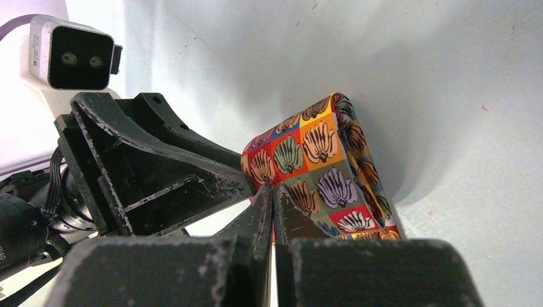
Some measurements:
> What is the depth value of pixel column 273, row 160, in inches? Format: JSON
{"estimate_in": 5.8}
> Tell me the distance from the camera to pixel column 518, row 65. Measure in inches. Format: JSON
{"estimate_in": 4.0}
> Find the distance between pixel column 120, row 13 and the camera. Measure in inches. Format: JSON
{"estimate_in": 12.8}
> For pixel column 362, row 30 and pixel column 527, row 106, which is farther from the camera? Format: JSON
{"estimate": "pixel column 362, row 30"}
> Compute the depth of pixel column 437, row 272 in camera coordinates. Measure in inches. Format: JSON
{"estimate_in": 1.2}
> How far off is pixel column 167, row 187 from whoever took this picture, in inches? Format: JSON
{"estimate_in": 6.5}
